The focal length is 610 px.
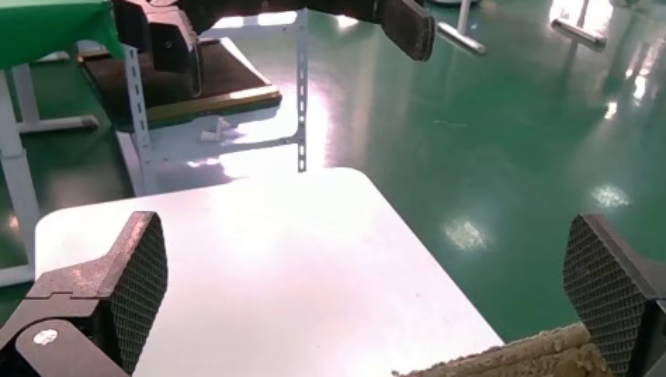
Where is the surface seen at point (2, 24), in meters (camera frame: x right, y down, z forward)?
(-0.684, -0.338, 1.250)

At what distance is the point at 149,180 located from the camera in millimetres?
1752

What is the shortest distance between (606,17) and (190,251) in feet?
13.697

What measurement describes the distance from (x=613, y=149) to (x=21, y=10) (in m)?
2.357

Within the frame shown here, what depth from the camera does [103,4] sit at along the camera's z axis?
1328mm

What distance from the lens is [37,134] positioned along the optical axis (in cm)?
242.3

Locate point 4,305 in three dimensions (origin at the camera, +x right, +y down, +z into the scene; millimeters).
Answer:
(-884, 316, 1626)

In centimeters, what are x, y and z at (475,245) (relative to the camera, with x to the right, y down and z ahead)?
(48.2, 19.3, 208.2)

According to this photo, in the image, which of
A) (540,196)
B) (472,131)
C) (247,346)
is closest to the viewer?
(247,346)

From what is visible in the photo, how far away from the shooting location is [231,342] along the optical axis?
804mm

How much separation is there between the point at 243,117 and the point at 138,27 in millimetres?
1634

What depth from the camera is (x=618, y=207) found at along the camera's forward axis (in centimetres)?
230.7

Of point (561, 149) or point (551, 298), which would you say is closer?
point (551, 298)

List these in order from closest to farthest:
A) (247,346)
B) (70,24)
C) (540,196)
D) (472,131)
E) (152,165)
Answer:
(247,346), (70,24), (152,165), (540,196), (472,131)

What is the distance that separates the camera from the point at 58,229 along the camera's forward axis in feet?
3.153

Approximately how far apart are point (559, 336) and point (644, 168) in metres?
2.429

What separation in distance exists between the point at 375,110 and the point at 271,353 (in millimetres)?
2234

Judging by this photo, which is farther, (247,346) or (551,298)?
(551,298)

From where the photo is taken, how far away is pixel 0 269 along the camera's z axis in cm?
174.5

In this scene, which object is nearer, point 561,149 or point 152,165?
point 152,165

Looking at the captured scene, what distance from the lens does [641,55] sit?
3.671m

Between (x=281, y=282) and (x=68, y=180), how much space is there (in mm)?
1529

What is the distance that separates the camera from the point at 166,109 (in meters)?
1.784
